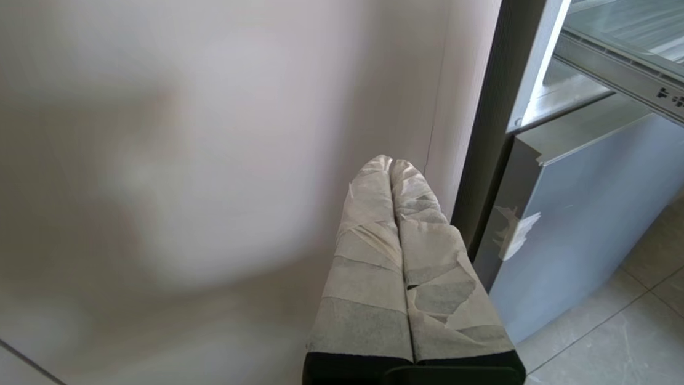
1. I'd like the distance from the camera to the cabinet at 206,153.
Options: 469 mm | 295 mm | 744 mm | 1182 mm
295 mm
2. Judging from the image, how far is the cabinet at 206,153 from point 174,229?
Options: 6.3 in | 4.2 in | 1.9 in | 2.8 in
2.8 in
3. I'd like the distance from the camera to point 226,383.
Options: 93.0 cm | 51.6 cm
51.6 cm
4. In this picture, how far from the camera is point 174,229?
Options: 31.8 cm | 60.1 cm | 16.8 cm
31.8 cm
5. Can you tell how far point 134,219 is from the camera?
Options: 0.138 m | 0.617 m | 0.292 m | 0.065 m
0.292 m
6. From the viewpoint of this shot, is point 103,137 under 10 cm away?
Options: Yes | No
No
